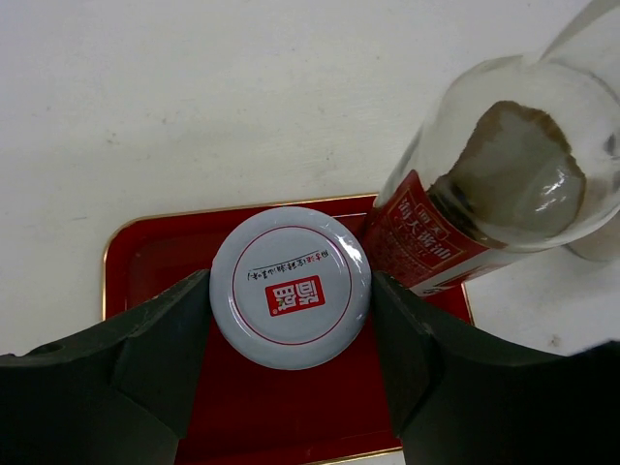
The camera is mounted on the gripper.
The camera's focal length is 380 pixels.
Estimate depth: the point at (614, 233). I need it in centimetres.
25.7cm
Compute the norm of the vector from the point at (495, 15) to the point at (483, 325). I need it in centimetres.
29.9cm
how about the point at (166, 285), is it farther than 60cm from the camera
no
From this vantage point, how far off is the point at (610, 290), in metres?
0.286m
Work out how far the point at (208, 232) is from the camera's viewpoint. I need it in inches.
10.7in
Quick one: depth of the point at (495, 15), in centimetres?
36.2cm
